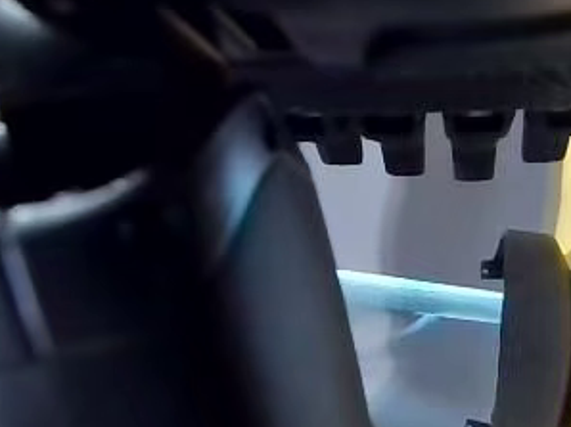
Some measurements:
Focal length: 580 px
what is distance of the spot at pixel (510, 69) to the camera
I'd say 0.071 m.
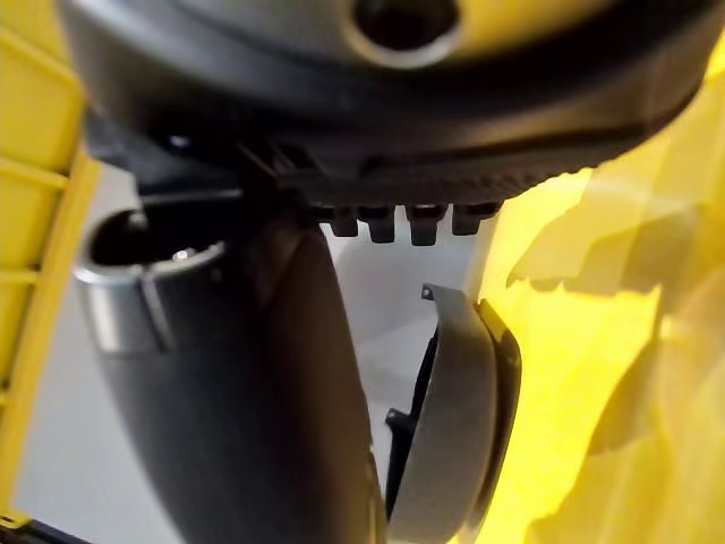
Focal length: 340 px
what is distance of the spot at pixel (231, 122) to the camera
I'd say 0.054 m.
